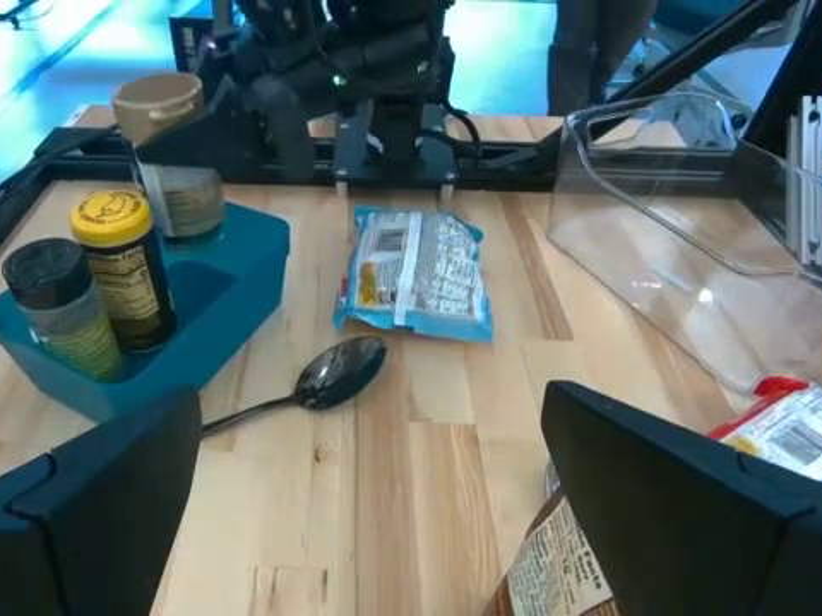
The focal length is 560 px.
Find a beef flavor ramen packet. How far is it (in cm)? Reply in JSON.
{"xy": [413, 283], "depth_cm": 41.1}
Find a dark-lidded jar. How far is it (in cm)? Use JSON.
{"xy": [47, 272], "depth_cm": 31.0}
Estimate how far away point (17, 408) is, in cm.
37.1
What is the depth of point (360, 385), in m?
0.365
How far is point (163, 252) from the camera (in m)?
0.382
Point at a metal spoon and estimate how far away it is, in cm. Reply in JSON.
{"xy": [345, 367], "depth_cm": 36.9}
